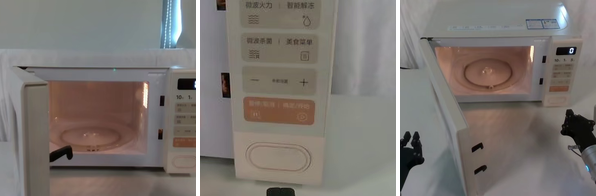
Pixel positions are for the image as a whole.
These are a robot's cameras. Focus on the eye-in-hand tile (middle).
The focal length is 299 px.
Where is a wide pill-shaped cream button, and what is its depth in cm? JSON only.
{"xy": [279, 159], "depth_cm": 26.6}
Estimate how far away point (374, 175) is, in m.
0.307
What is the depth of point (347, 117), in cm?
42.2
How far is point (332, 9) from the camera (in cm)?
20.9
